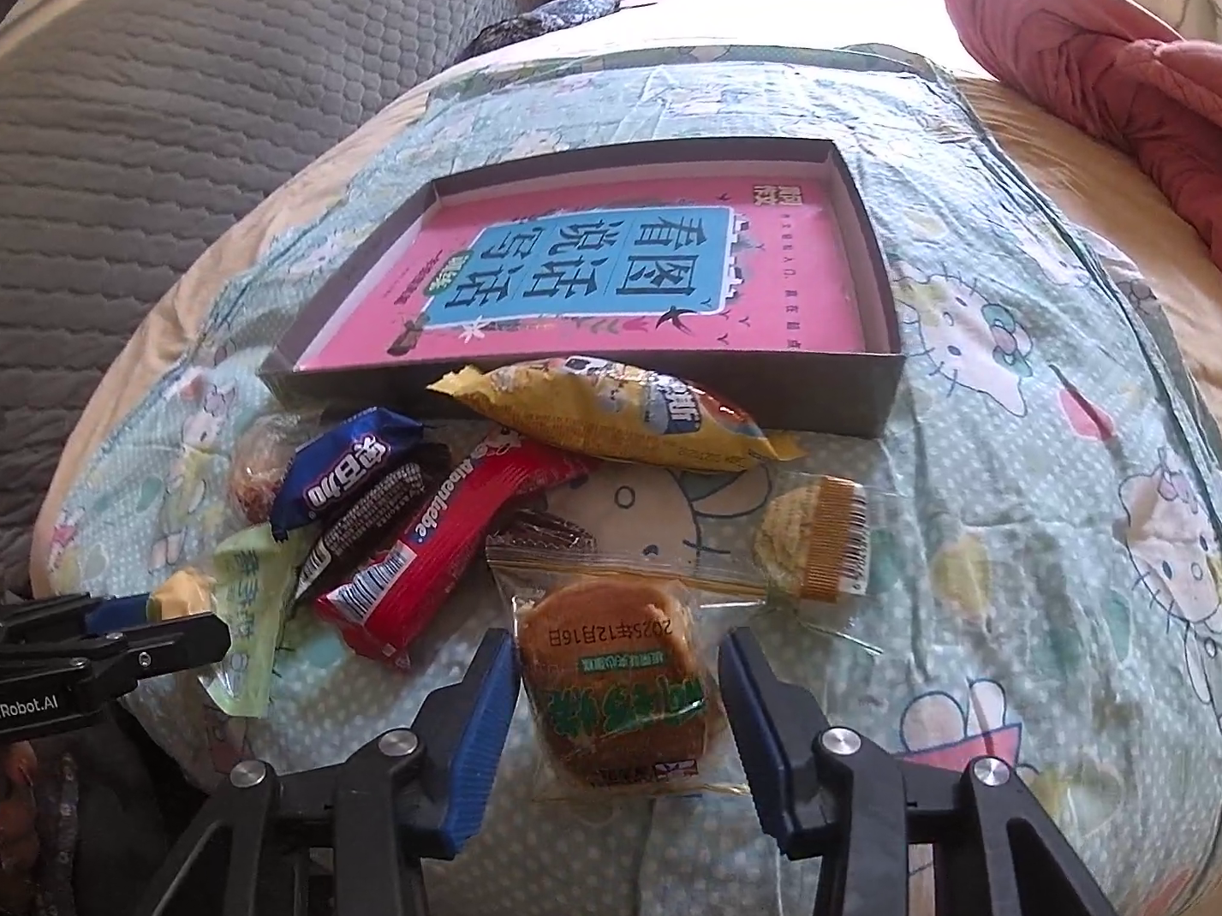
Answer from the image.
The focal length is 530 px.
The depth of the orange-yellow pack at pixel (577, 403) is 161mm.
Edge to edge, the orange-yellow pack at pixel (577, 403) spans 31mm.
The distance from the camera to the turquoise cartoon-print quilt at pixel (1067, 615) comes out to 122mm.
